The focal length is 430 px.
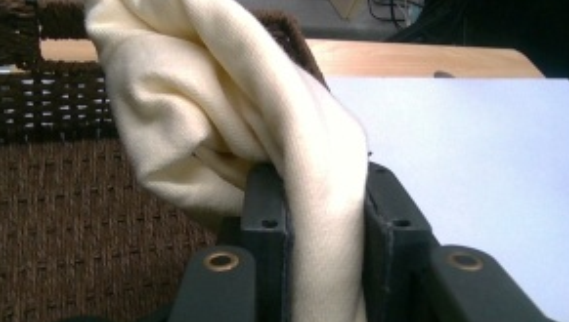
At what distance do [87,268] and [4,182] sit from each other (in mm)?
87

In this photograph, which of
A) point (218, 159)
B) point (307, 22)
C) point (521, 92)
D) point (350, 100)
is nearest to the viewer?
point (218, 159)

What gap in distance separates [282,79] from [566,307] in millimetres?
432

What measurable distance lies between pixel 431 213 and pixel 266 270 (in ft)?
1.212

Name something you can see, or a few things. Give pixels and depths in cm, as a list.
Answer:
- cream garment (249, 120): 9.8 cm

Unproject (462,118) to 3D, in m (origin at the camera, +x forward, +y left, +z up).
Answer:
(0.543, -0.224, 0.054)

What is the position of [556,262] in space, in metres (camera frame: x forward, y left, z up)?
(0.432, -0.275, -0.103)

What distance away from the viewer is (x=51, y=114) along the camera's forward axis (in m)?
0.311

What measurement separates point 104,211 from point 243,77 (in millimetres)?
242

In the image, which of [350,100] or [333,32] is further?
[333,32]

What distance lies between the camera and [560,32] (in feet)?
4.366

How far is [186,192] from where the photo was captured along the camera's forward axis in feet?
0.347

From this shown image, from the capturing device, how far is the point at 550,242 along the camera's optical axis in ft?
1.468

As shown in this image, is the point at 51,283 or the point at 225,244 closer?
the point at 225,244

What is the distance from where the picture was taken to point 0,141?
306mm

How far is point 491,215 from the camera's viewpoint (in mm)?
444

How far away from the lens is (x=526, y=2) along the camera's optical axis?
4.718 ft

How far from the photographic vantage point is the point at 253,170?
100mm
